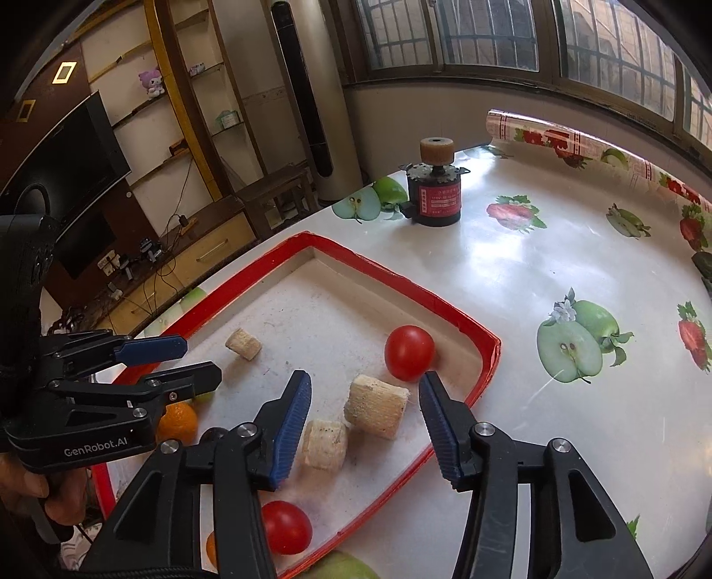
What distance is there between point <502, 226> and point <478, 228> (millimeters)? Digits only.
29
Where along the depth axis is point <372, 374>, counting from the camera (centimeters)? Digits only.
17.6
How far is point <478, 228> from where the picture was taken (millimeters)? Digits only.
265
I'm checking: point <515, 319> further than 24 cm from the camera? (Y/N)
N
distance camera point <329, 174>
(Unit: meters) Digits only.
1.753
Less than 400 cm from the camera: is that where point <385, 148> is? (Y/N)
Y
